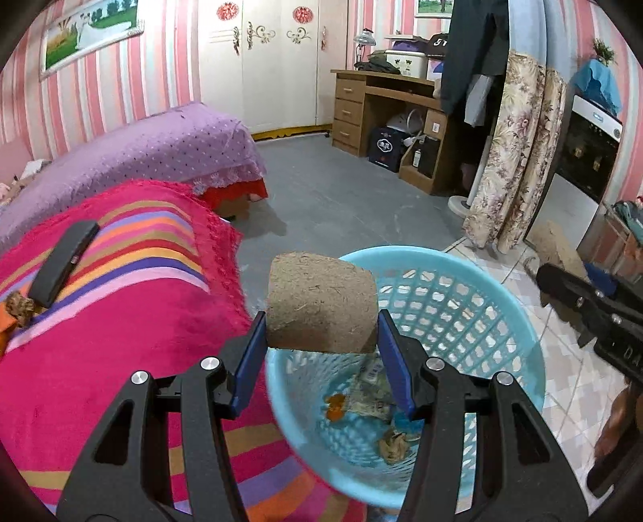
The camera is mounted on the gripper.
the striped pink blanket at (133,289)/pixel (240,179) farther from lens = Pixel (240,179).
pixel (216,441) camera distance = 44 millimeters.
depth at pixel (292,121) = 2299 millimeters.
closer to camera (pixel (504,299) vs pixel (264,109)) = Pixel (504,299).
